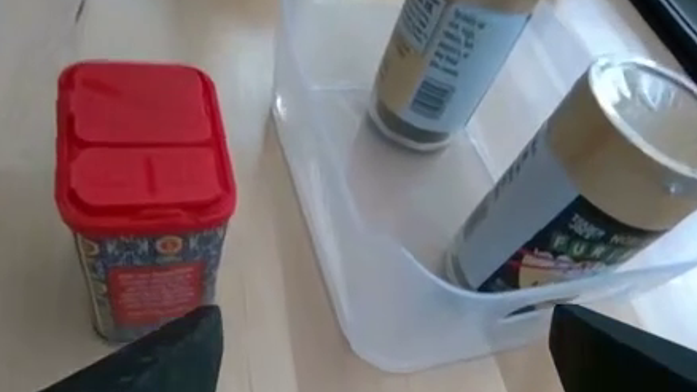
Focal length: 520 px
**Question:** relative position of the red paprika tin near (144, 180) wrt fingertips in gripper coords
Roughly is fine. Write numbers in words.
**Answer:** six centimetres left, two centimetres up and four centimetres forward

